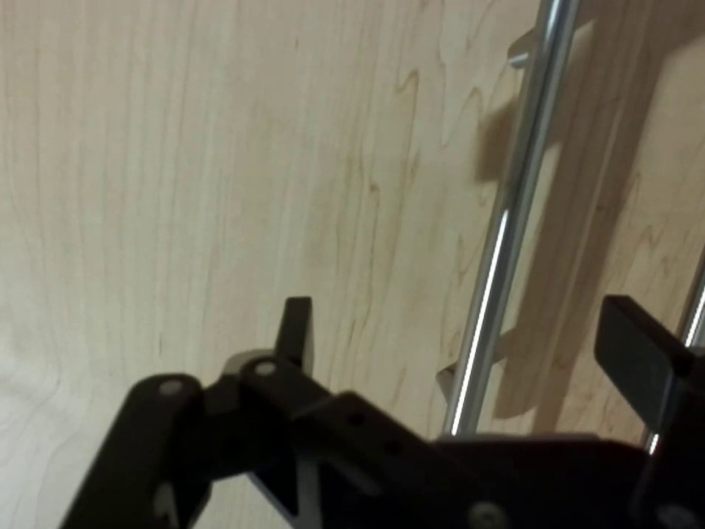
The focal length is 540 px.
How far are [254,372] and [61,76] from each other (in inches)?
5.40

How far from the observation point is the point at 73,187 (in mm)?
195

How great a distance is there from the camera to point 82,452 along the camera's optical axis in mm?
223

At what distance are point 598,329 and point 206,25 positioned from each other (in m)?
0.161

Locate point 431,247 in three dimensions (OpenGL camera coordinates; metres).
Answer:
(0.031, 0.007, -0.213)

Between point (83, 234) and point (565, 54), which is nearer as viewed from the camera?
point (565, 54)

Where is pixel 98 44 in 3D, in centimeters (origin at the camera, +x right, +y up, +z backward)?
(-8.6, 7.4, -18.4)

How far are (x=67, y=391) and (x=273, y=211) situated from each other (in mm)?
110

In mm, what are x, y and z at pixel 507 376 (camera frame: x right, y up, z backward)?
(68, -49, -236)

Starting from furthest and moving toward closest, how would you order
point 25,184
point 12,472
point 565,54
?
point 12,472 → point 25,184 → point 565,54

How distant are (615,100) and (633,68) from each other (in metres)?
0.013

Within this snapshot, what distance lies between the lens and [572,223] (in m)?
0.221

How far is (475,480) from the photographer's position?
77mm

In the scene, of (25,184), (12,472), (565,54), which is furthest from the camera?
(12,472)

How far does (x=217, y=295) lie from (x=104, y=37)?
98 mm

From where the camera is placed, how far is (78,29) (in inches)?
7.16

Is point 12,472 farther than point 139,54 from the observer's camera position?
Yes

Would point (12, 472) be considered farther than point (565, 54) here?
Yes

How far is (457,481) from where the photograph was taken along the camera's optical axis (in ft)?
0.247

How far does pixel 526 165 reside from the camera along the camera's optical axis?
175 millimetres

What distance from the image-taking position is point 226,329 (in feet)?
0.703

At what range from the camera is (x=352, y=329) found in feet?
0.719

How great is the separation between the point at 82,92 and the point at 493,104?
0.146m
